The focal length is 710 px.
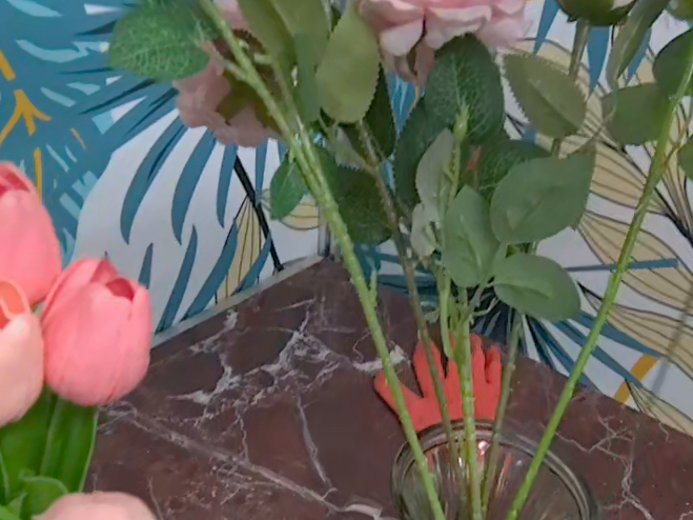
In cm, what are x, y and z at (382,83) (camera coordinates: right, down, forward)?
(1.7, -7.2, 32.4)

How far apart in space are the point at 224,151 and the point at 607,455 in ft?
1.699

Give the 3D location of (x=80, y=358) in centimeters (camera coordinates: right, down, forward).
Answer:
(-8.4, 3.0, 22.9)

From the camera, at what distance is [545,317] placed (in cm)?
32.2

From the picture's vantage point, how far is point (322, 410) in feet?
2.294

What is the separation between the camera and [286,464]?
631mm

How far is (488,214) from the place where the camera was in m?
0.319

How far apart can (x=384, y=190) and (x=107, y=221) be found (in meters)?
0.482

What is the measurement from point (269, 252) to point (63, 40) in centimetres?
37.3

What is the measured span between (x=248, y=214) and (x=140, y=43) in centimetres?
62.1

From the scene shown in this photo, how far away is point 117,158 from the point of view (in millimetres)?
721

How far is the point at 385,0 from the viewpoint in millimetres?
301

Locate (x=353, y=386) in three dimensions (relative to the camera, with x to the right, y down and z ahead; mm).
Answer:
(10, 127, 734)

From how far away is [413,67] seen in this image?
0.328 m

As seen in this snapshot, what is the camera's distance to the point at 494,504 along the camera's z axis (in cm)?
34.6

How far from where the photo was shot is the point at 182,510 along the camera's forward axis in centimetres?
57.9
